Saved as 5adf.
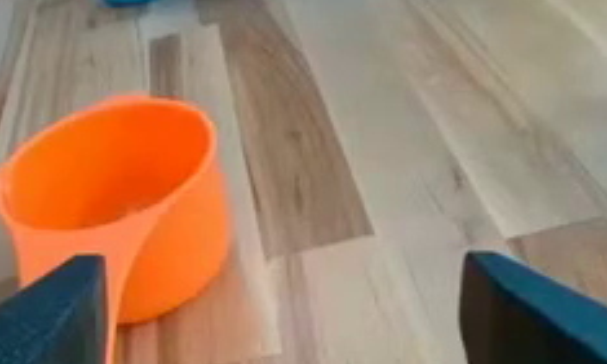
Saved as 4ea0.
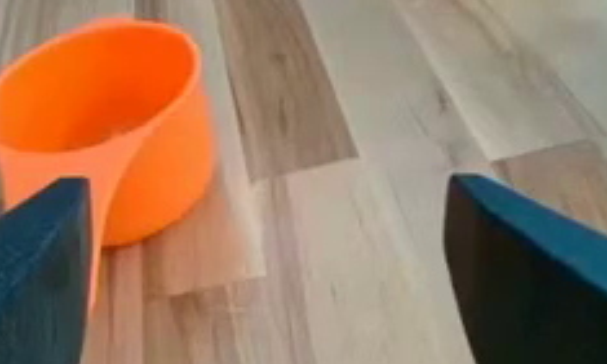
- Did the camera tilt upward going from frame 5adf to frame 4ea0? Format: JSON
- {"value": "no"}
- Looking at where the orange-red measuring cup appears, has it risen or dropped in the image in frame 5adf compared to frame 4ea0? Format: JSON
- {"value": "dropped"}
